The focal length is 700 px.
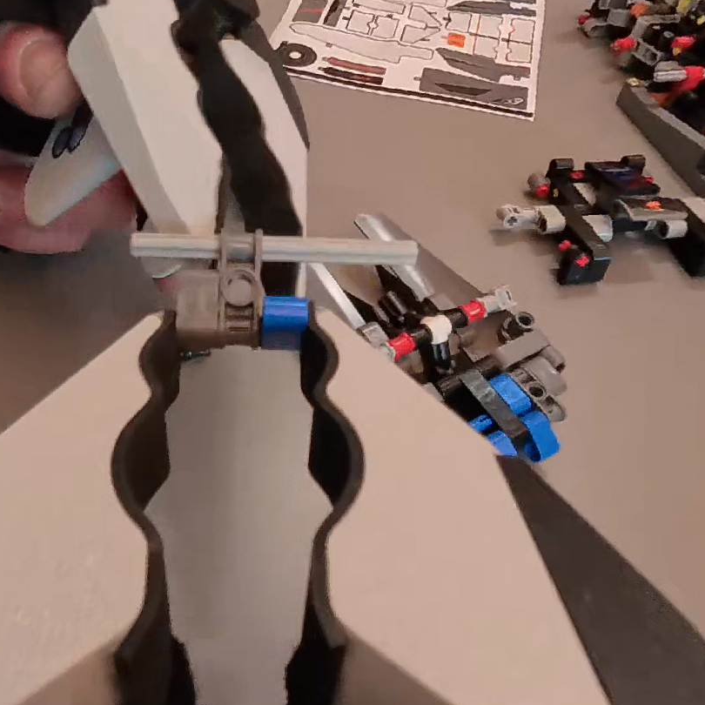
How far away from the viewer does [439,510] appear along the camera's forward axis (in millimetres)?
87

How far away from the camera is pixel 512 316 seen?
10.34 inches

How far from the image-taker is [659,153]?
38.0cm

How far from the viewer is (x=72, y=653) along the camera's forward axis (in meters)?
0.06

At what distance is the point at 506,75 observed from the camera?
41.2cm

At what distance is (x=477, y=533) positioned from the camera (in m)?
0.09

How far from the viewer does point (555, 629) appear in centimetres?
7.4
